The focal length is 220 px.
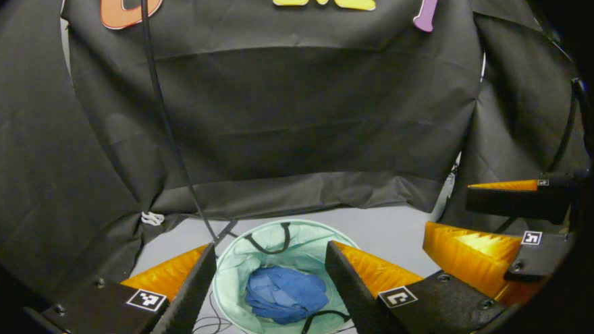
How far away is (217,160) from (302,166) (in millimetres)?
361

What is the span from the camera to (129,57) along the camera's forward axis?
1.528 ft

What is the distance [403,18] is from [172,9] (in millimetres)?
769

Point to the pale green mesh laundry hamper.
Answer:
(232,258)

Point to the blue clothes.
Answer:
[286,293]

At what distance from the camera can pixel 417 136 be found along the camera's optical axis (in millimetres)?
862

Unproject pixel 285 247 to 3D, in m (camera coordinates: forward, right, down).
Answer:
(0.474, -0.022, 0.216)

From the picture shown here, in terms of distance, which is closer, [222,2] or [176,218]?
[222,2]

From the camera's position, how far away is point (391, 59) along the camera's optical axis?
62.4 cm

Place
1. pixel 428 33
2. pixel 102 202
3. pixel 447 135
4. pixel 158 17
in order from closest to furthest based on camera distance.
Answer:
pixel 158 17
pixel 428 33
pixel 102 202
pixel 447 135

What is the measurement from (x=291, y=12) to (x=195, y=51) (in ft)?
1.07

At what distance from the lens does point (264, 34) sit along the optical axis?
1.720ft

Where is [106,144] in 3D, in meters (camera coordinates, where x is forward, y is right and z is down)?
(0.628, -0.775, -0.093)

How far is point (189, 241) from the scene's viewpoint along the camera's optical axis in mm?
892

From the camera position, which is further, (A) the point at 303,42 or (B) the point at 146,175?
(B) the point at 146,175

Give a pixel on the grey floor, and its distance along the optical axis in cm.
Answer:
(394, 225), 107.8 cm

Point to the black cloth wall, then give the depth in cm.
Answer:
[279, 103], 69.7 cm

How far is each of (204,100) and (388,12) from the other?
73.1 cm

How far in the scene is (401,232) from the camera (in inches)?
41.02

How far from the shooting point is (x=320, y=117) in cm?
76.3

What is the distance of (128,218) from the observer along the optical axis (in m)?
0.81
